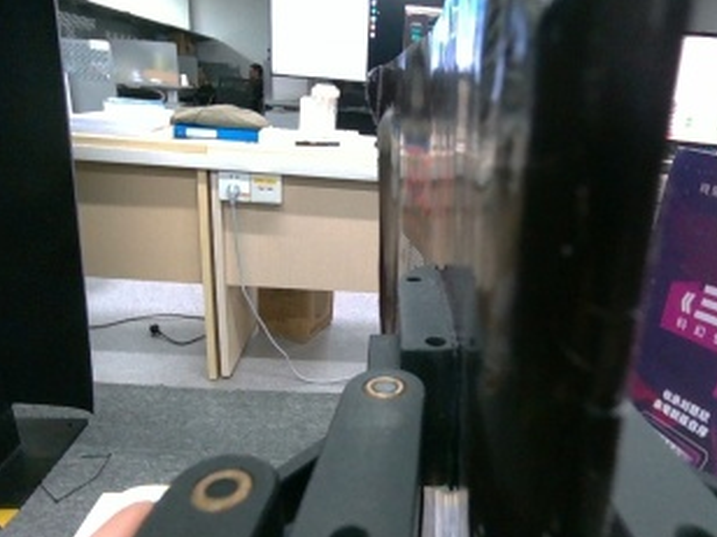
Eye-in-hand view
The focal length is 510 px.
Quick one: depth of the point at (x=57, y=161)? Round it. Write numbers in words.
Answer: One hundred eight centimetres
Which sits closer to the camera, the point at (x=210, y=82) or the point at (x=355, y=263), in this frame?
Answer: The point at (x=355, y=263)
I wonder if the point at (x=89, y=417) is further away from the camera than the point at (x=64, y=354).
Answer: Yep
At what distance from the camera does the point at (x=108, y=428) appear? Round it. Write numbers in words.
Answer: One hundred forty-three centimetres
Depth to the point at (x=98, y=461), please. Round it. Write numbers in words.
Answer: One hundred thirty-one centimetres
